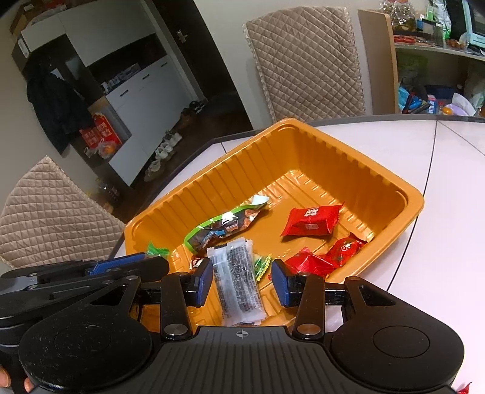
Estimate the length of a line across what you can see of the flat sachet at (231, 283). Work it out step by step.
Real size ≈ 3.9 cm
Edge pixels: (216, 286), (255, 279)
Size in pixels = √((255 - 216)² + (286 - 279)²) = 40 px
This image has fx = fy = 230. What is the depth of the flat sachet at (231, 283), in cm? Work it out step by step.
Depth = focal length × real size / size in pixels = 230 × 3.9 / 40 = 22.4 cm
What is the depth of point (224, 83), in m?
2.594
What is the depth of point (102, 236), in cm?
77.0
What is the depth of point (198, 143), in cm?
213.6
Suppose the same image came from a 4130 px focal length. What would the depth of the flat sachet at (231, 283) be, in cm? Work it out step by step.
Depth = focal length × real size / size in pixels = 4130 × 3.9 / 40 = 402.7 cm
